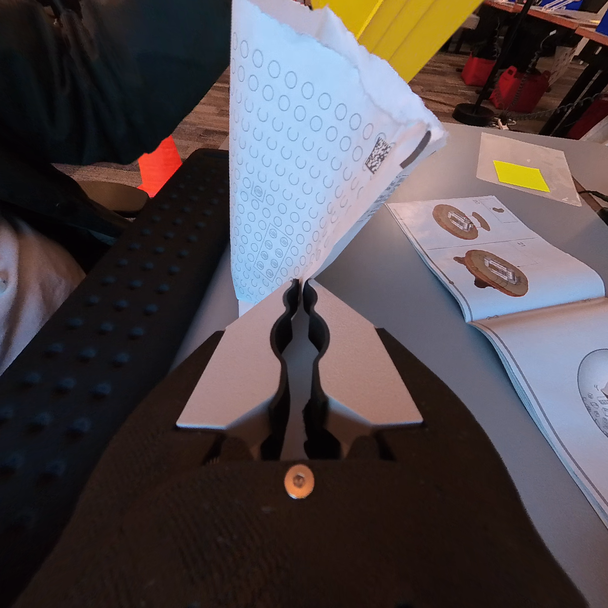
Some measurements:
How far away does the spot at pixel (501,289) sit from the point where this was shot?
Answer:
10.3 inches
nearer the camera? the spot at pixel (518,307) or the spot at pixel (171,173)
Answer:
The spot at pixel (518,307)
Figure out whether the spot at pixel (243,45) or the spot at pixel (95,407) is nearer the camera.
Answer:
The spot at pixel (243,45)
